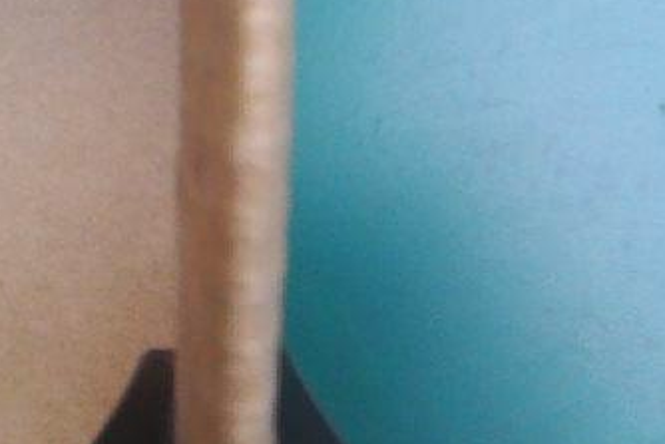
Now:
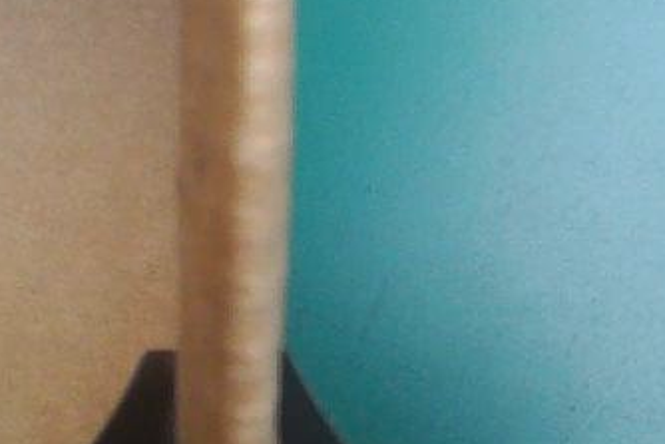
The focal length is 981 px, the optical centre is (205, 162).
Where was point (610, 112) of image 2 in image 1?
[390, 0]
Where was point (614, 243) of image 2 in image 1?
[393, 151]
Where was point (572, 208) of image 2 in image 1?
[350, 113]
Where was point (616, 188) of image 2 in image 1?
[396, 87]
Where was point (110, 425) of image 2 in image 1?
on the gripper
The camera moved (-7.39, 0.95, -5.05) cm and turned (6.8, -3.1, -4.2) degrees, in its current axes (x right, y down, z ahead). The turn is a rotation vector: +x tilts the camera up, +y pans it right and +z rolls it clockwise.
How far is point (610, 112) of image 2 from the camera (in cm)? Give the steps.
Same point in image 1: (390, 0)
Lens distortion: small
With the camera's turn undone = (390, 0) rotated by (-6.8, 3.1, 4.2) degrees = (450, 132)
Parallax in x = 450 − 610 = -160 px
Pixels from centre = 450 − 205 = 245 px
Depth = (focal length × move right − pixels from centre × move ahead) / parallax = (981 × (-7.39) − 245 × (-5.05)) / (-160) = (-7249.59 − (-1237.25)) / (-160) = -6012.34 / (-160) = 37.6 cm
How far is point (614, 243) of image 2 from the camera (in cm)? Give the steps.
Same point in image 1: (393, 151)
Lens distortion: small
With the camera's turn undone = (393, 151) rotated by (-6.8, 3.1, 4.2) degrees = (446, 284)
Parallax in x = 446 − 614 = -168 px
Pixels from centre = 446 − 205 = 241 px
Depth = (focal length × move right − pixels from centre × move ahead) / parallax = (981 × (-7.39) − 241 × (-5.05)) / (-168) = (-7249.59 − (-1217.05)) / (-168) = -6032.54 / (-168) = 35.9 cm
